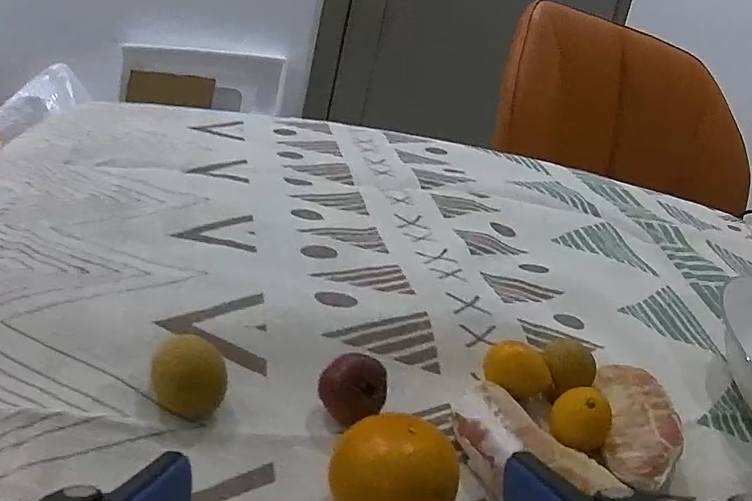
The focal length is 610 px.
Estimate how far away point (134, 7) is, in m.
1.42
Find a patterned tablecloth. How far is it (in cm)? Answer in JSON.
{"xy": [71, 279], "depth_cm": 24.2}
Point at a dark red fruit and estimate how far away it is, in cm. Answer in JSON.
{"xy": [351, 385], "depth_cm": 20.6}
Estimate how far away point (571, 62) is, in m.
0.71
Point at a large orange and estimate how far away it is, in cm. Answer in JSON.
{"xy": [393, 473], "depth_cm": 16.1}
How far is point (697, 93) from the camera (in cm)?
77.6
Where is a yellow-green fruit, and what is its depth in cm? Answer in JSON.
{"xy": [188, 376], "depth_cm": 19.3}
